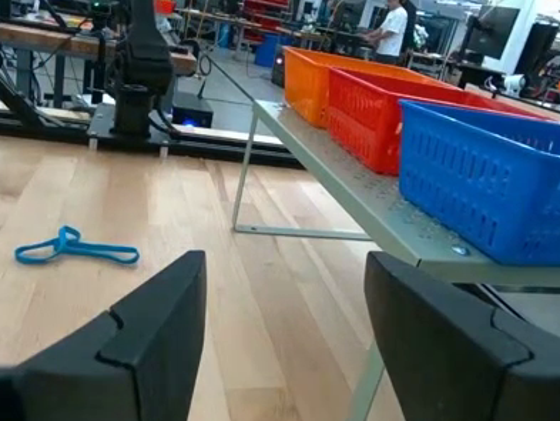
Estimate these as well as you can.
1. how far is the point at [288, 367] from the point at [223, 154] in real life
Reply in plain English.
Roughly 468 mm in a straight line.
2. how far is the point at [529, 263] from the point at [244, 40] in real life
Reply in plain English.
Roughly 4091 mm in a straight line.
3. how far is the point at [325, 7] from the point at [225, 303] in real life
Reply in plain English.
Roughly 4024 mm in a straight line.
4. How far into the scene is the point at [22, 290], counting from the camera? Reply in plain English.
It's about 368 mm away.
